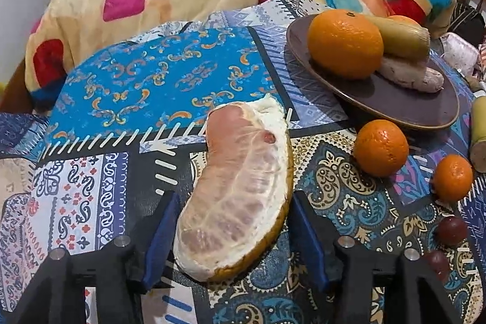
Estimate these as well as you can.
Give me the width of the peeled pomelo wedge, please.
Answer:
approx. 48 mm
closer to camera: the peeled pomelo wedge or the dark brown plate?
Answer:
the peeled pomelo wedge
